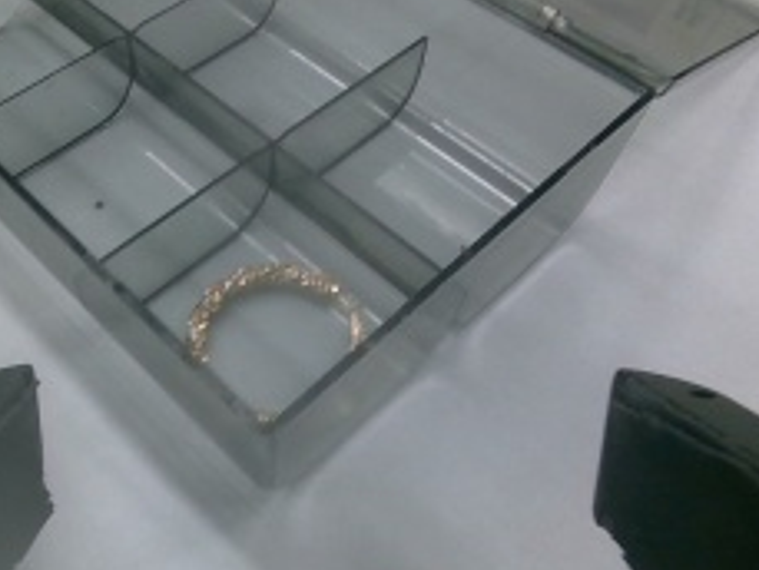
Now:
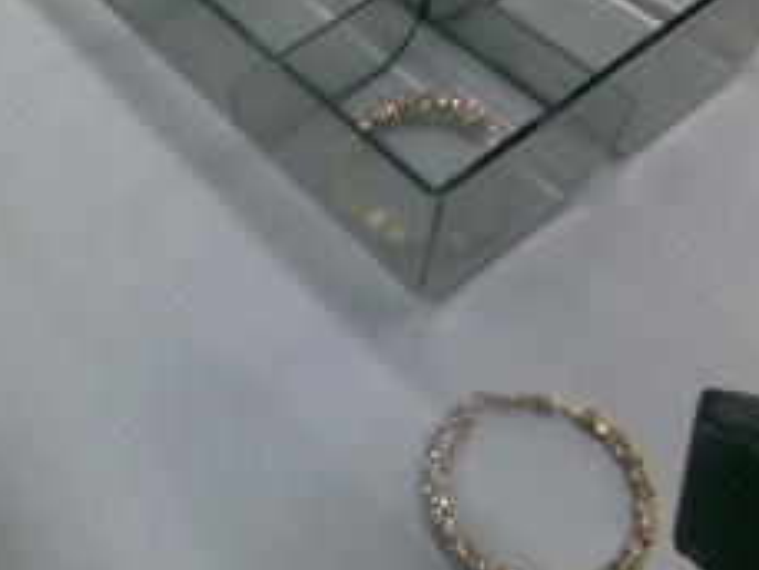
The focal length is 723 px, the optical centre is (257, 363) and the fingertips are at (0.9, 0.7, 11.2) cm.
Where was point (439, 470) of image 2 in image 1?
out of view
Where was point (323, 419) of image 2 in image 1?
out of view
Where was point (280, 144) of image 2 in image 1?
[122, 329]
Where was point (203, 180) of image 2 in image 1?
[58, 359]
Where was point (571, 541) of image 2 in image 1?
out of view
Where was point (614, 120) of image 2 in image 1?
[448, 310]
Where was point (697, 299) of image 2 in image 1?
[538, 470]
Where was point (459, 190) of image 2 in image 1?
[290, 424]
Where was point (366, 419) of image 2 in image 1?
out of view
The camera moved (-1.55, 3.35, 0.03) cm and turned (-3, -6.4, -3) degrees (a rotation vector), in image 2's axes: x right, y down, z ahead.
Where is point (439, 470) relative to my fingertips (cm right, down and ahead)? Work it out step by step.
Match in image 1: out of view, so can't triangulate
Estimated depth ≈ 14.3 cm
Right of the camera = (x − centre x) × depth ÷ focal length = (439 − 257) × 14.3 ÷ 723 = 3.6 cm
Down from the camera = (y − centre y) × depth ÷ focal length = (470 − 363) × 14.3 ÷ 723 = 2.1 cm
From the fingertips = (right, down, depth) − fingertips = (3.6, 2.1, 14.3) − (0.9, 0.7, 11.2) = (2.7, 1.4, 3.1) cm
If I closed now, would that point be between the fingertips? no
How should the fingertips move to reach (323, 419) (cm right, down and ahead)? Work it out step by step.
Match in image 1: out of view, so can't triangulate
Estimated depth ≈ 15.1 cm
Right of the camera = (x − centre x) × depth ÷ focal length = (323 − 257) × 15.1 ÷ 723 = 1.4 cm
Down from the camera = (y − centre y) × depth ÷ focal length = (419 − 363) × 15.1 ÷ 723 = 1.2 cm
From the fingertips = (right, down, depth) − fingertips = (1.4, 1.2, 15.1) − (0.9, 0.7, 11.2) = (0.5, 0.5, 3.9) cm
If I closed now, would that point be between the fingertips? no
